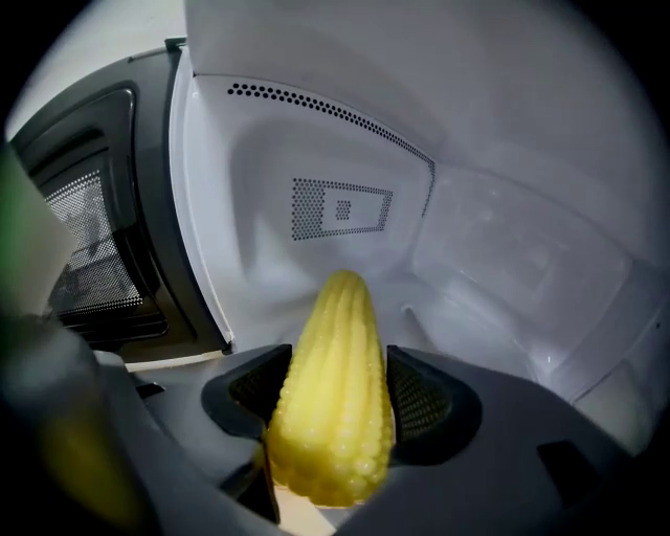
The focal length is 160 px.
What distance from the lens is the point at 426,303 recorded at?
0.187 meters

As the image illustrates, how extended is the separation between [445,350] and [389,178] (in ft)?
0.620

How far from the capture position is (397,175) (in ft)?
0.520

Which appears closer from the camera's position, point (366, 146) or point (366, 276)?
point (366, 146)

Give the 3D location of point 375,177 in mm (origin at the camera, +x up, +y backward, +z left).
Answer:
(93, -147, -42)

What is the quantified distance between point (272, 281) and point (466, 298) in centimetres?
25.5

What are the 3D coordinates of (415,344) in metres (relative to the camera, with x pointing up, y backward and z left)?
(-0.073, -0.131, -0.076)

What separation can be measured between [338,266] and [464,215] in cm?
18.9

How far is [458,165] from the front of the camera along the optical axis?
0.157m

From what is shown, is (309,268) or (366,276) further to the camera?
(366,276)

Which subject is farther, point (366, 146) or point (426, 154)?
point (426, 154)

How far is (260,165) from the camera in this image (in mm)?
81

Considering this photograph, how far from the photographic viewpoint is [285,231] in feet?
0.409

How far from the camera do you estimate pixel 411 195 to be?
18.9 cm

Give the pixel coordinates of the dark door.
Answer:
[94,251]

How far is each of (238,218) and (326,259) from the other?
0.099 metres

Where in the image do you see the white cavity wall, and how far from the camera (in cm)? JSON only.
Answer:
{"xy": [344, 210], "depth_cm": 15.7}

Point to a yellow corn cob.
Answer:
(333, 393)

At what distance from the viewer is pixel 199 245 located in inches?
2.95

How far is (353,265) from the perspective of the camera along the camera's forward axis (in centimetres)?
19.4
